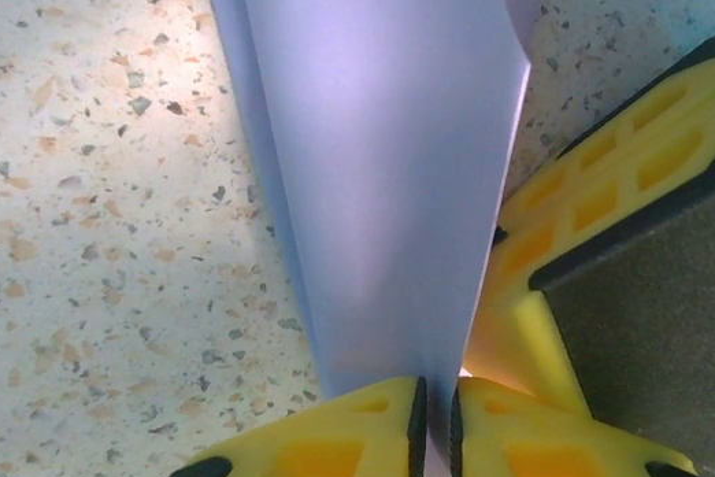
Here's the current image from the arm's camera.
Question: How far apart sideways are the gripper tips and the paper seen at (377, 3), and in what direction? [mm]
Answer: About 12 millimeters left.

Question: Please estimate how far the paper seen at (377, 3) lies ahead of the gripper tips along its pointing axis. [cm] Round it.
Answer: 4 centimeters along the approach axis.

